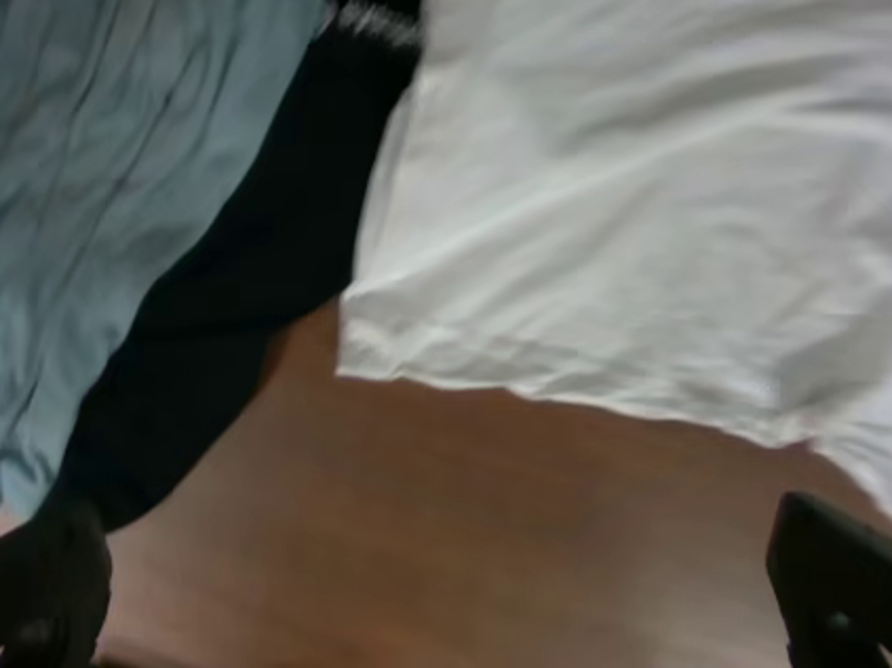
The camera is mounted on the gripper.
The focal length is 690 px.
### Pretend the robot grabs the white cloth at pixel [741, 218] and brings it to the pale blue garment at pixel [102, 32]. Does the gripper carry it left or right in the frame?
A. left
B. right
A. left

### In the image, is the white cloth at pixel [741, 218] down or up with respect to the pale blue garment at pixel [102, 32]?
A. down
B. up
A. down

### Would a 70 centimeters forward shift leave the gripper's fingertips beyond the pale blue garment at pixel [102, 32]?
A. Yes
B. No
A. Yes

